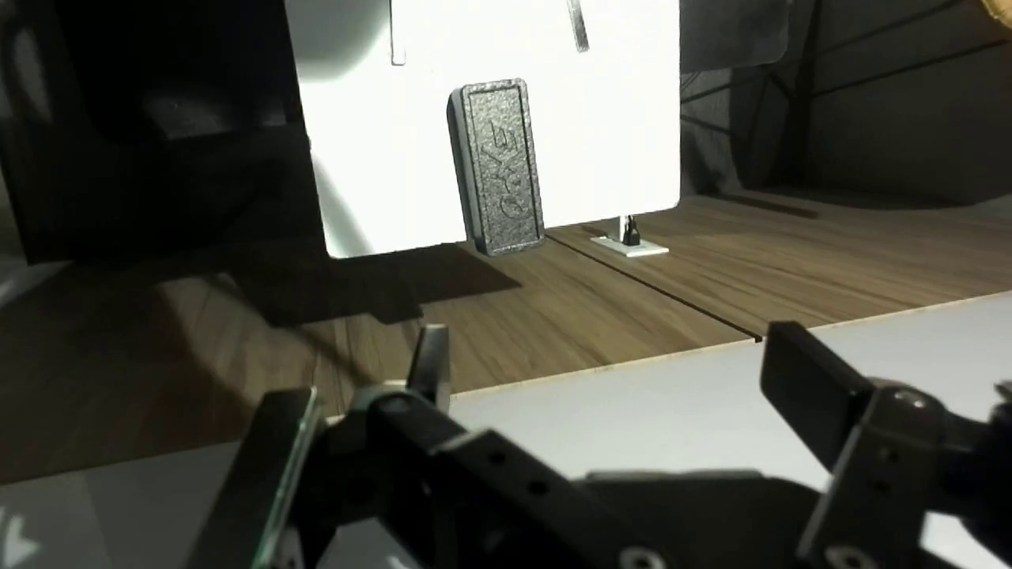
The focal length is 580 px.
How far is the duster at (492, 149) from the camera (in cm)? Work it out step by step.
Actual span ≈ 12.2 cm
Opposite edges: (484, 83), (506, 253)
Span in the image = √((506 - 484)² + (253 - 83)²) = 171 px
Distance from the camera = focal length · actual span / span in the image = 580 · 12.2 / 171 = 41.4 cm
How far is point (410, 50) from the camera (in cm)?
41.1
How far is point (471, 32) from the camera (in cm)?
41.9
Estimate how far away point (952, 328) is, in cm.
62.1
